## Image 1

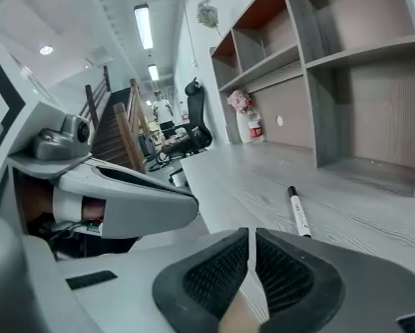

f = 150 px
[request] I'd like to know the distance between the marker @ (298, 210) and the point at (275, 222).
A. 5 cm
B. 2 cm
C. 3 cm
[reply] A
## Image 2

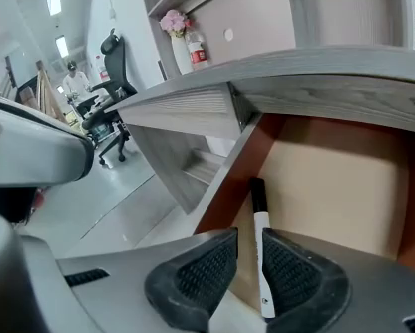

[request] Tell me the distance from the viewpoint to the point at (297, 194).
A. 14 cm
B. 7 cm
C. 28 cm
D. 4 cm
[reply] A
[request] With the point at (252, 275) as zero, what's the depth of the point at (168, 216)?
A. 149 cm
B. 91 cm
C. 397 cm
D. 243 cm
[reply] B
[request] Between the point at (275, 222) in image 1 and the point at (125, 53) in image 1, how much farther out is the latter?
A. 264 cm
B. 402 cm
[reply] A
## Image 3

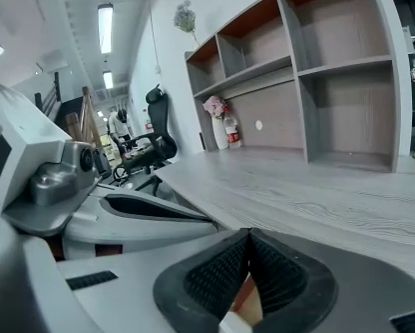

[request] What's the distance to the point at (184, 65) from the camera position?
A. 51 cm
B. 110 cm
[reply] B
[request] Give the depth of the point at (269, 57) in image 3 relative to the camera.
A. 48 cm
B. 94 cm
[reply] A
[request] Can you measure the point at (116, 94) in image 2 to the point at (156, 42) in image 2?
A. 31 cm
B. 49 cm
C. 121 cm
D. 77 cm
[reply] D
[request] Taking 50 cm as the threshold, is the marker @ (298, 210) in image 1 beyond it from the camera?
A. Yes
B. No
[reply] B
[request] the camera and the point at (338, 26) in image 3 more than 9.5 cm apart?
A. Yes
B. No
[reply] A
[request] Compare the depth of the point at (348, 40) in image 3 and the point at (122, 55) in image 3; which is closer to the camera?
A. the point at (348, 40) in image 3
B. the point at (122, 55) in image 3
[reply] A
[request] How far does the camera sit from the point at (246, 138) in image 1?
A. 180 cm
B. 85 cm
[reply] B
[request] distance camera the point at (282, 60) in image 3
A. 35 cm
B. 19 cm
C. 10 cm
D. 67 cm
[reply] A
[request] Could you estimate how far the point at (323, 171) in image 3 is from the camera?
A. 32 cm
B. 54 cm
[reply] A
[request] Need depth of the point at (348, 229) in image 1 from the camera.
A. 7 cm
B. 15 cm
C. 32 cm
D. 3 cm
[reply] B
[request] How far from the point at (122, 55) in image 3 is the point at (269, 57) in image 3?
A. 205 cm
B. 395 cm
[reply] B
